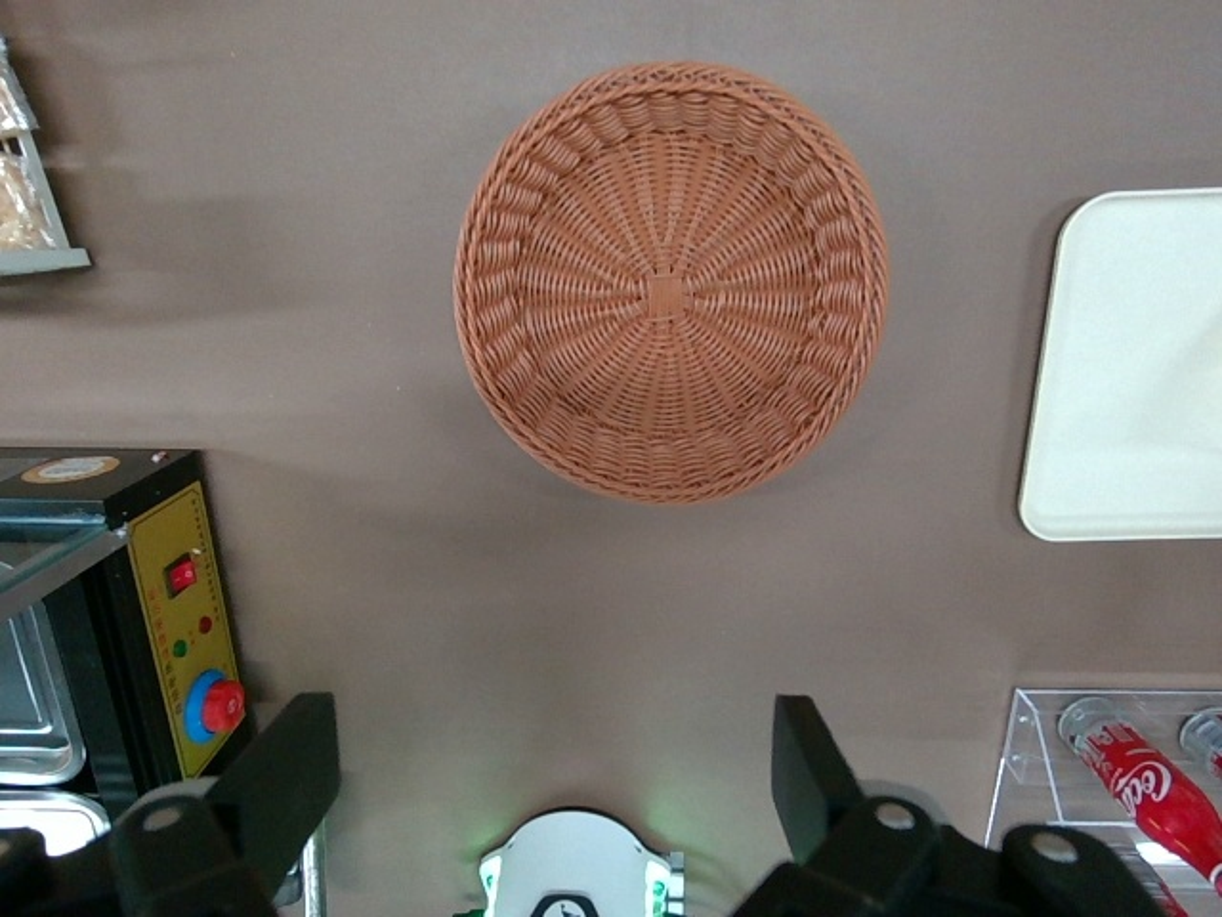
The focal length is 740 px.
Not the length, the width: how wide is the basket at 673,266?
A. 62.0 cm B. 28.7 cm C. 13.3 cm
B
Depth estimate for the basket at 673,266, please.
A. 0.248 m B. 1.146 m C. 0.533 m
C
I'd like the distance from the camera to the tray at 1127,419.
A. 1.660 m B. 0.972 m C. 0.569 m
C
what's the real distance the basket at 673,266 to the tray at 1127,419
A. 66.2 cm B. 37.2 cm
B
